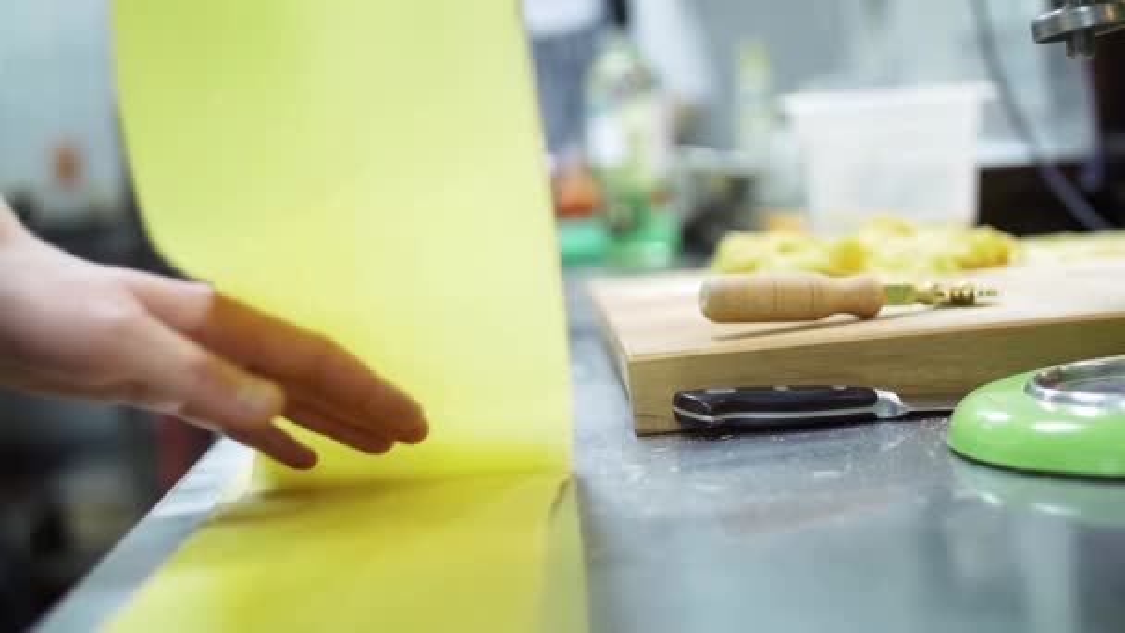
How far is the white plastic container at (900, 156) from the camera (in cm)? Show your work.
Opposite edges: (781, 99), (990, 98)
True size ~ 24.6 cm
Size in the image = sqrt((990 - 781)**2 + (99 - 98)**2) = 209 px
Focal length ~ 1240 px
Distance from the camera = focal length * true size / size in the image = 1240 * 24.6 / 209 = 146.0 cm
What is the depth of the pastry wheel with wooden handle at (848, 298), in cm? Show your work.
Opposite edges: (699, 294), (996, 294)
True size ~ 18.6 cm
Size in the image = 996 - 699 = 297 px
Distance from the camera = focal length * true size / size in the image = 1240 * 18.6 / 297 = 77.7 cm
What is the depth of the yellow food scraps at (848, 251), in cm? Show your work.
Opposite edges: (715, 248), (1017, 248)
True size ~ 25.2 cm
Size in the image = 1017 - 715 = 302 px
Distance from the camera = focal length * true size / size in the image = 1240 * 25.2 / 302 = 103.5 cm
